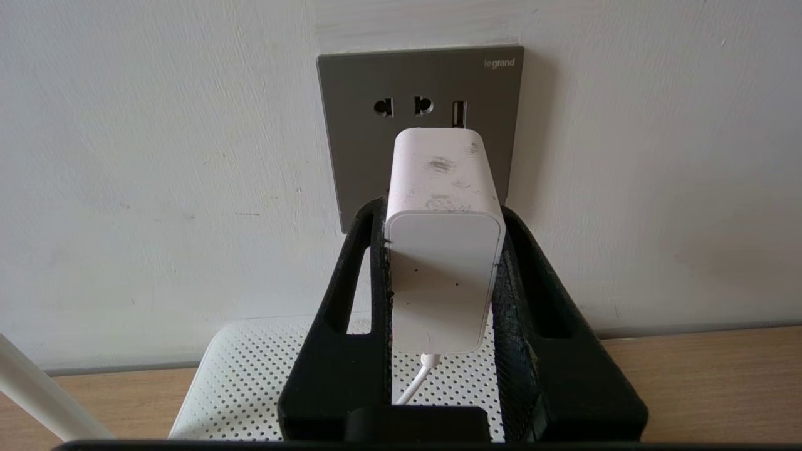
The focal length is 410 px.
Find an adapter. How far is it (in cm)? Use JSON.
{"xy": [443, 250], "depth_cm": 10.5}
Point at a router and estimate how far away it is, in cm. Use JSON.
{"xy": [251, 375], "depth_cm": 21.7}
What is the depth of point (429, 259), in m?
0.106
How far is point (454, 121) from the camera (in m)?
0.175
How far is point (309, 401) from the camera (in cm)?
6.6
